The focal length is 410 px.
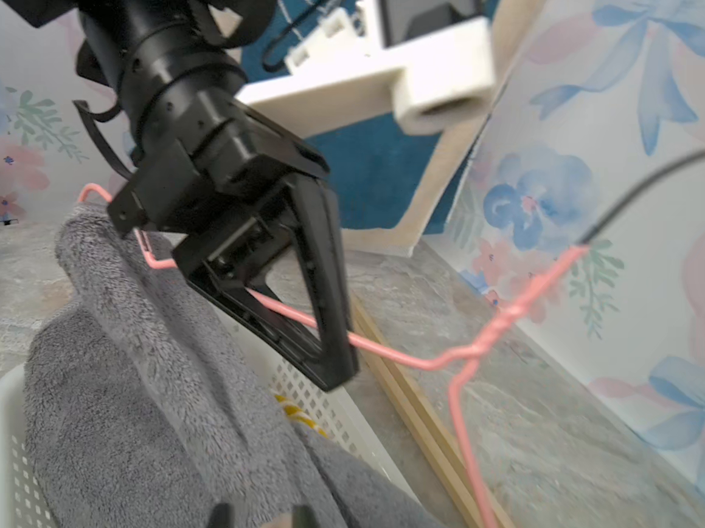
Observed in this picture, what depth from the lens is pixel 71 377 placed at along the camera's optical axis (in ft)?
0.869

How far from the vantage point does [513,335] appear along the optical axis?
2.140 feet

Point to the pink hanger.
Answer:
(401, 360)

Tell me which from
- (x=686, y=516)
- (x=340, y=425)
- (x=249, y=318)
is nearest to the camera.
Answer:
(x=249, y=318)

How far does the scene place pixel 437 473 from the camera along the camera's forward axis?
43.5 cm

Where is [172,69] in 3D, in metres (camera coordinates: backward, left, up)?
(-0.162, 0.075, 0.075)

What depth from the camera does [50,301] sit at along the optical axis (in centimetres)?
43.7

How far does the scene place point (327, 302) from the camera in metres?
0.161

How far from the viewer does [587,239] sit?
23.89 inches

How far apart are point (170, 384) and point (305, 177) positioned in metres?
0.131

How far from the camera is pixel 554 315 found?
0.655 m

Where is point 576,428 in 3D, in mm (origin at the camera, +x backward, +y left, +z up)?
(-553, -265, -191)

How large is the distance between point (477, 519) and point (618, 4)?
54.7 cm

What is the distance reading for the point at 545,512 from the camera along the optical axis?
1.490 feet

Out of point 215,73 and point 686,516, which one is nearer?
point 215,73

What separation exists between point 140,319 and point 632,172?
57.8 centimetres

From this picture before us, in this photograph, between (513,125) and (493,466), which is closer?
(493,466)

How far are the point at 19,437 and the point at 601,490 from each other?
57.7 centimetres
